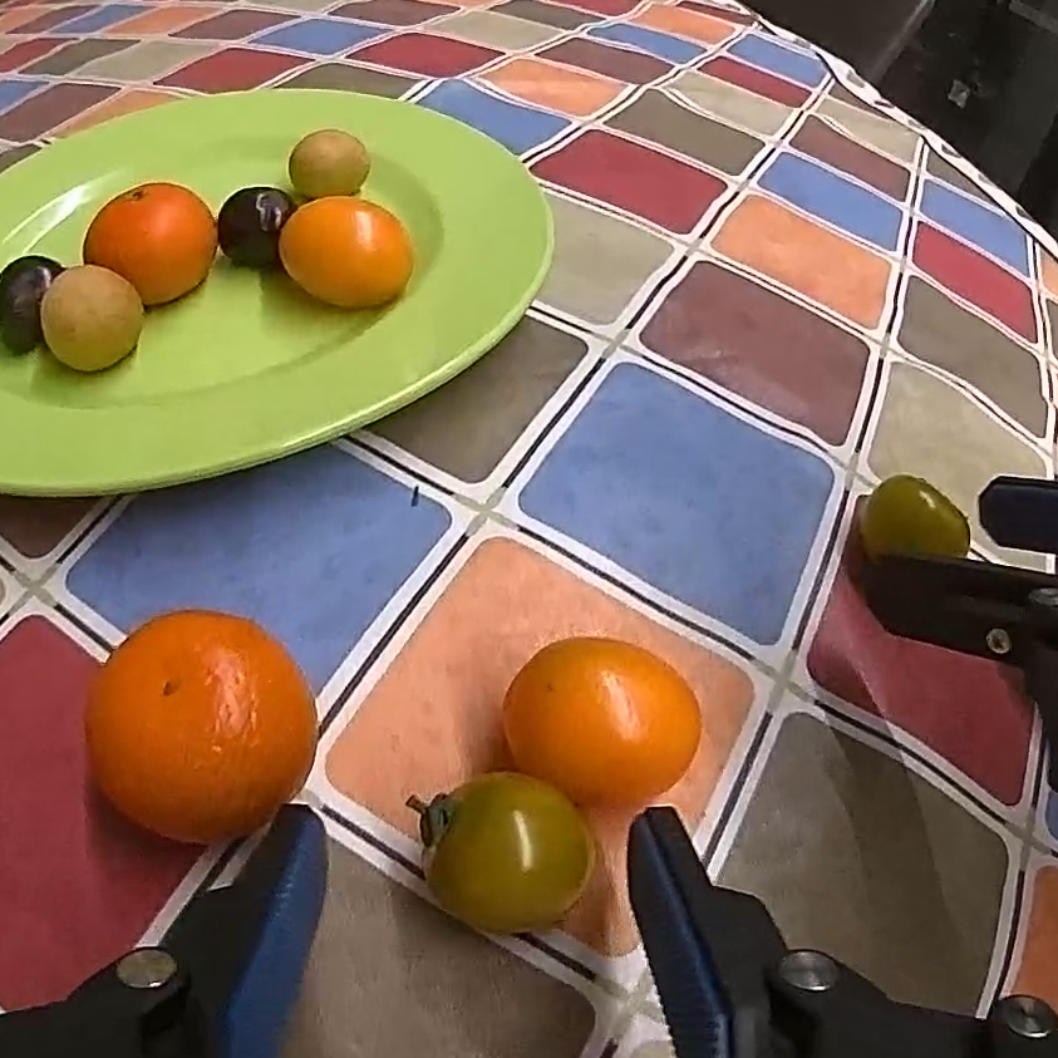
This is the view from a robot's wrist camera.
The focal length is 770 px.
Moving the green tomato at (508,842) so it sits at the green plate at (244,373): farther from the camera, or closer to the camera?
farther
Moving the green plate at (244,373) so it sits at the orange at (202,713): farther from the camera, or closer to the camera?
closer
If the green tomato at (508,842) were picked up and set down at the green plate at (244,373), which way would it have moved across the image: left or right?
left
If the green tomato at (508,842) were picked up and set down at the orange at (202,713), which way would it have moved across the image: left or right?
left
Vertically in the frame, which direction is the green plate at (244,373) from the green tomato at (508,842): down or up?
up
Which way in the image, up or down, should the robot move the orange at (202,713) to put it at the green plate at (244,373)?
up
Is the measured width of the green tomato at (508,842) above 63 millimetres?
no
